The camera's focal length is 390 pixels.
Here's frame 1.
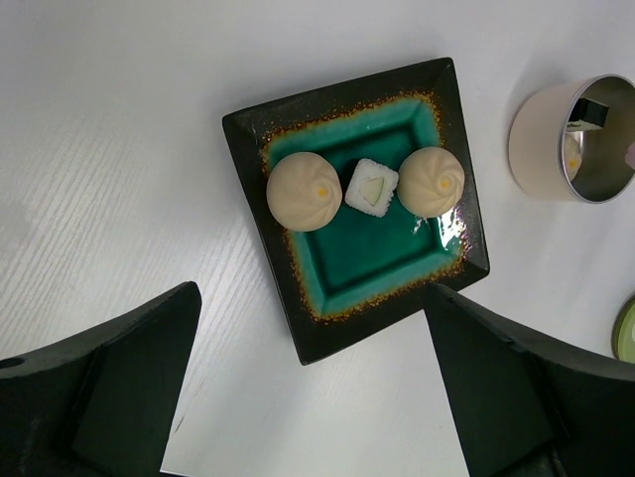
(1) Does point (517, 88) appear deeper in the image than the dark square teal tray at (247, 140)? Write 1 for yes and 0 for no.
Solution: 1
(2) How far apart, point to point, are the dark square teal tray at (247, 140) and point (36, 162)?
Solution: approx 5.4in
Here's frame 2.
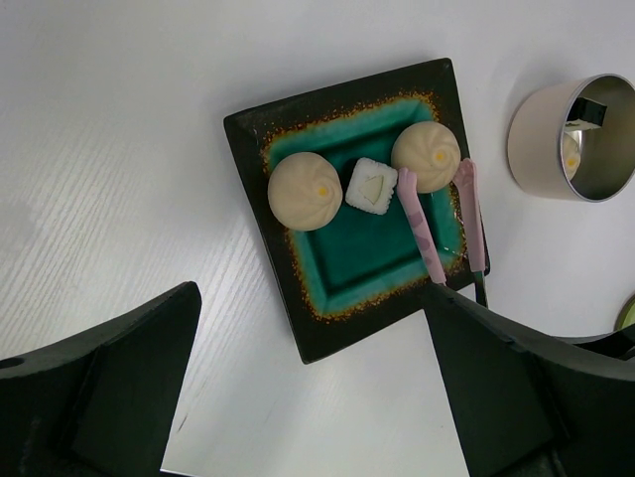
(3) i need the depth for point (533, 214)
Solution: 16.6in from the camera.
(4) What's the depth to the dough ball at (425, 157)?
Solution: About 12.3in from the camera.
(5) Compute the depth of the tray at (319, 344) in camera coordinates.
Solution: It's 12.8in away.
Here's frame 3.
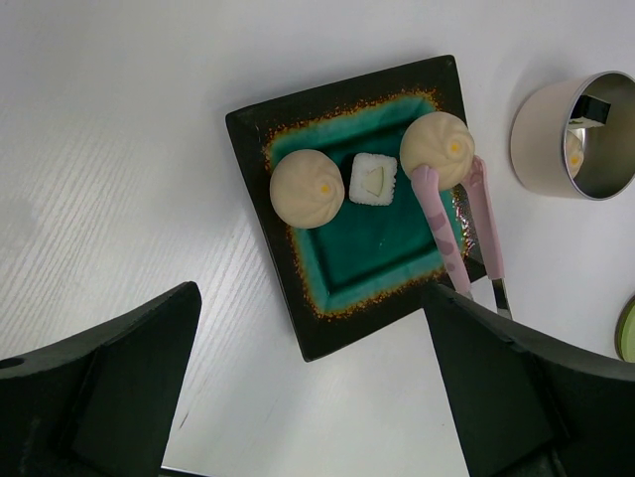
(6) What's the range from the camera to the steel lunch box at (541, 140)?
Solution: 14.2in or so.
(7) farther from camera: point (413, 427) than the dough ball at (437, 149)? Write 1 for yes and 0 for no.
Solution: 1
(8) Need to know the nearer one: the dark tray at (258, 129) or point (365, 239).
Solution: That's the dark tray at (258, 129).
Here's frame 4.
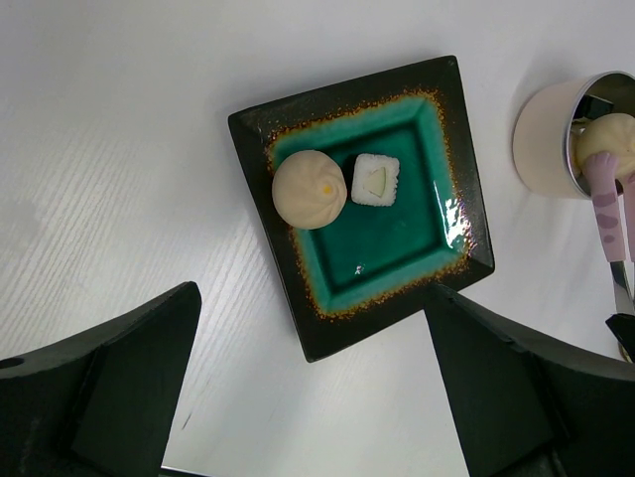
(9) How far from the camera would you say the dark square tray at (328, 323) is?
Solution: 12.9in.
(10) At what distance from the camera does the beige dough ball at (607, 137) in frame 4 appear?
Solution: It's 13.9in away.
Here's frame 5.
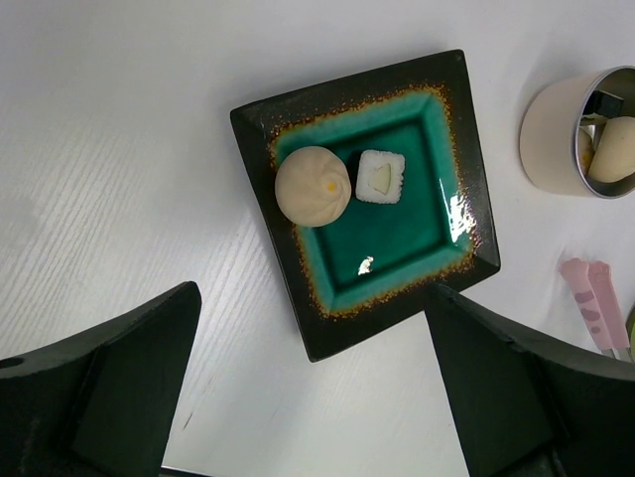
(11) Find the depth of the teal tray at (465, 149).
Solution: Roughly 13.4in from the viewpoint.
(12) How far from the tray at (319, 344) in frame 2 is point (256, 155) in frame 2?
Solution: Somewhere around 6.3in.
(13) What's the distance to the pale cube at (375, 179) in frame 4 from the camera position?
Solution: Around 12.0in.
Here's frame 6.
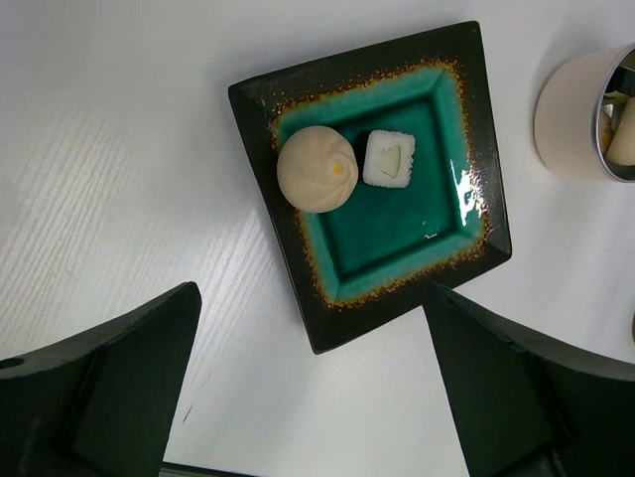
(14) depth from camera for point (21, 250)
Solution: Approximately 9.4in.
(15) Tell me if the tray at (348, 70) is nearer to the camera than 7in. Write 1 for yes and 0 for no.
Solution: 0
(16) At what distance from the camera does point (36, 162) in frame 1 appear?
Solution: 9.8in or so.
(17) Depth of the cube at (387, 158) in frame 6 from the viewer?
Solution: I'd estimate 11.0in.
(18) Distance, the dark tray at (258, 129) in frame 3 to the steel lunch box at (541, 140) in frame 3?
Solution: Around 10.5in, point to point.
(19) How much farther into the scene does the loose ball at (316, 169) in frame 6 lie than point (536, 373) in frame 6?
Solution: The loose ball at (316, 169) in frame 6 is 6.8in farther back.
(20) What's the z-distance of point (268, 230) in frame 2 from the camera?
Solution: 11.5in.
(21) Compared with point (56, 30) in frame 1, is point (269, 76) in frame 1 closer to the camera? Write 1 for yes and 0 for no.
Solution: 0
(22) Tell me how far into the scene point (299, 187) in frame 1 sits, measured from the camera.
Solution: Looks like 10.6in.
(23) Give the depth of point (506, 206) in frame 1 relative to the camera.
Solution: About 15.9in from the camera.
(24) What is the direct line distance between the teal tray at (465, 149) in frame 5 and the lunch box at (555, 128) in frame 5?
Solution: It's about 3.3in.
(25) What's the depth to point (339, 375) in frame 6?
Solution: About 13.6in from the camera.
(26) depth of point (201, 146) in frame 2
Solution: Close to 11.3in.
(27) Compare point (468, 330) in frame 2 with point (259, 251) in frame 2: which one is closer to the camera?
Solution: Point (468, 330) in frame 2, by the look of it.
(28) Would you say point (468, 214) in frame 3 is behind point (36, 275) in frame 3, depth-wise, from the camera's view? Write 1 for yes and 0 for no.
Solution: 1
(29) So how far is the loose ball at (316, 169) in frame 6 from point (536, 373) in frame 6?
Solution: Around 7.6in, point to point.
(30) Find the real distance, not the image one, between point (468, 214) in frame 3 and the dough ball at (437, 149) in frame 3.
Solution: About 3.9in.
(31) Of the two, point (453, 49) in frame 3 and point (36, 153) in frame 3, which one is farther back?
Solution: The farther one is point (453, 49) in frame 3.
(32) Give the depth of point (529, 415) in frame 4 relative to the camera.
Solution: 3.1in or so.
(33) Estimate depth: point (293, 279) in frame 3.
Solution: Roughly 12.1in from the viewpoint.
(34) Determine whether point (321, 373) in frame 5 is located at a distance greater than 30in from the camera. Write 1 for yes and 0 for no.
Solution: 0
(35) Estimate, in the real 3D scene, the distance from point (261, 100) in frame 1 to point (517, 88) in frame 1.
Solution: Approximately 10.3in.
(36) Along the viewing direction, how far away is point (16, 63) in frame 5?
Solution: I'd say 9.2in.
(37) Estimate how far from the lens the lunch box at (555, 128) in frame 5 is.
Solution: Maybe 13.4in.
